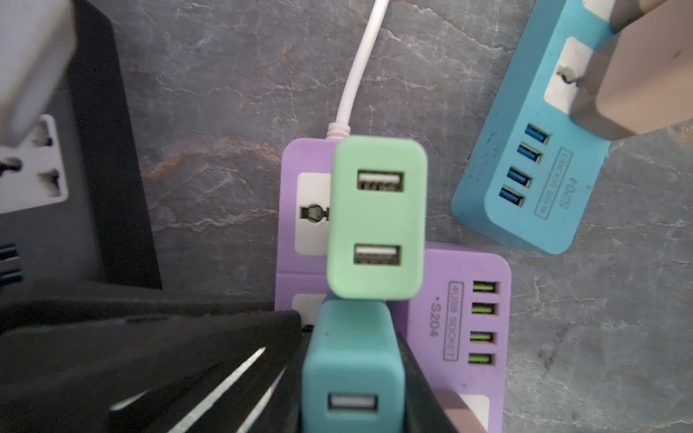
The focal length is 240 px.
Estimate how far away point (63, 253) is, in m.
0.10
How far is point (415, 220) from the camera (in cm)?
6.4
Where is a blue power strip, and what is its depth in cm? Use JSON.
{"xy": [521, 199], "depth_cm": 11.9}
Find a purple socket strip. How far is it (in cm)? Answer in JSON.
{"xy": [436, 322], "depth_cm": 11.1}
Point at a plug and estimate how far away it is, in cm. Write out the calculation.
Position in the image: (379, 167)
Opposite edges: (329, 216), (425, 220)
Apparent size = √((425 - 329)² + (220 - 216)²) = 96 px
True size ≈ 2.5 cm
Distance = focal length · true size / apparent size = 240 · 2.5 / 96 = 6.2 cm
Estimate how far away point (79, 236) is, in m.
0.10
